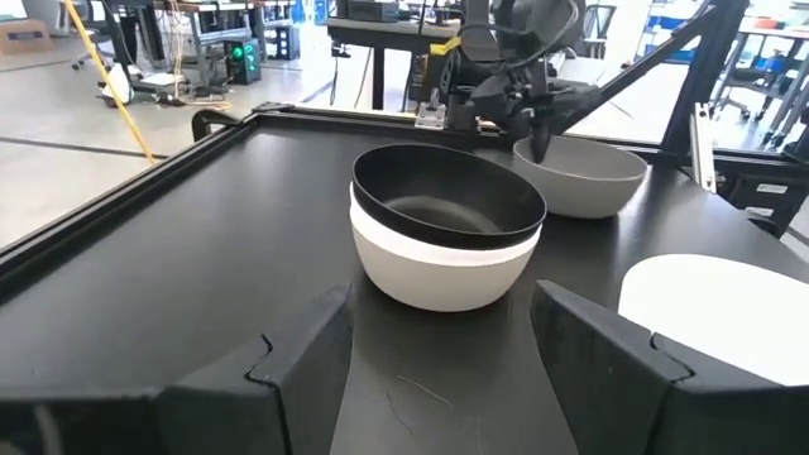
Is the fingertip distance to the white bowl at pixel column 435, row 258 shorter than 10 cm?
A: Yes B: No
B
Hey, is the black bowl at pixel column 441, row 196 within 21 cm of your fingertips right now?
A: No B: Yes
A
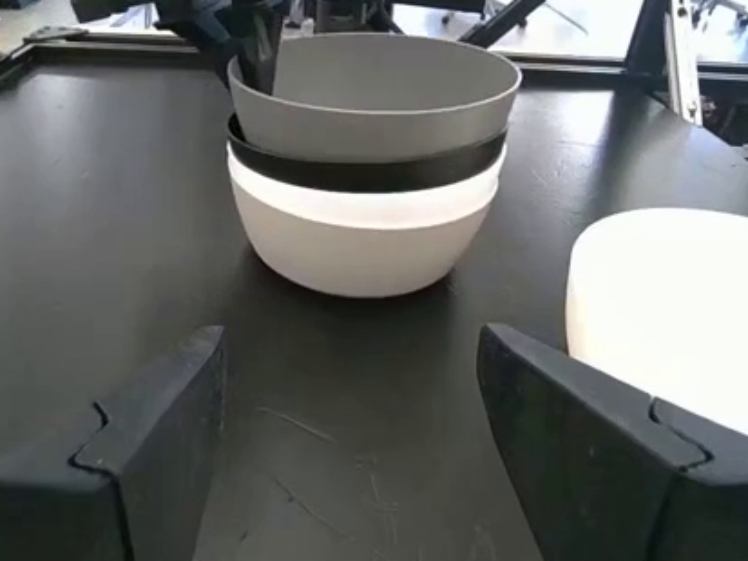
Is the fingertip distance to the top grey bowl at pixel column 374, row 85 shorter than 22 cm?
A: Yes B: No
B
